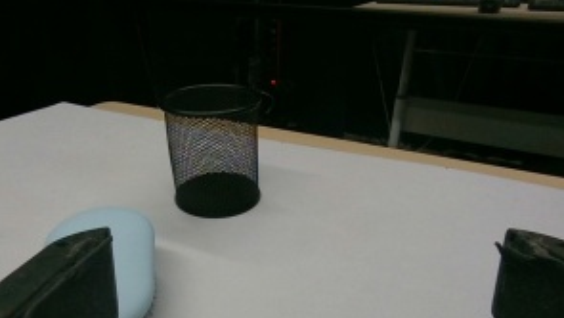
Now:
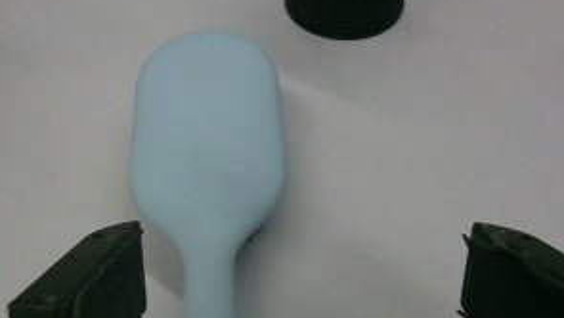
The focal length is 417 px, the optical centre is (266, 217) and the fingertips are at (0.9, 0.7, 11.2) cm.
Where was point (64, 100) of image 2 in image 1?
out of view
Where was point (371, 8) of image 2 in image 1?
[233, 195]
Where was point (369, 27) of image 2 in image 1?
[236, 208]
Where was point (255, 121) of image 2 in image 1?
[130, 255]
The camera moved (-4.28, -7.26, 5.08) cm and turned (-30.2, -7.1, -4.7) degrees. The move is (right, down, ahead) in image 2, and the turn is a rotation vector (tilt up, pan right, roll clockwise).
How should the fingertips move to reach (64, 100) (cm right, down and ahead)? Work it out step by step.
Match in image 1: out of view, so can't triangulate
Estimated depth: about 25.3 cm
Right of the camera: about -12.4 cm
Down from the camera: about -7.2 cm
From the fingertips = (right, down, depth) - fingertips = (-12.4, -7.2, 25.3) - (0.9, 0.7, 11.2) = (-13.3, -7.9, 14.1) cm
Is that point where the fingertips would close? no
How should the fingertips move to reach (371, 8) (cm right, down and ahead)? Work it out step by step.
Match in image 1: (233, 195)
Lens distortion: small
Without the rotation = (233, 195) rotated by (30.2, 7.1, 4.7) degrees = (297, -57)
Parallax in x = 297 - 371 = -74 px
Pixels from centre = 297 - 266 = 31 px
Depth = (focal length * move right - pixels from centre * move ahead) / parallax = (417 * (-4.28) - 31 * 5.08) / (-74) = (-1784.76 - 157.48) / (-74) = -1942.24 / (-74) = 26.2 cm
Right of the camera = (x - centre x) * depth / focal length = (371 - 266) * 26.2 / 417 = 6.6 cm
Down from the camera = (y - centre y) * depth / focal length = (8 - 217) * 26.2 / 417 = -13.1 cm
From the fingertips = (right, down, depth) - fingertips = (6.6, -13.1, 26.2) - (0.9, 0.7, 11.2) = (5.7, -13.8, 15.0) cm
Is that point where the fingertips would close? no
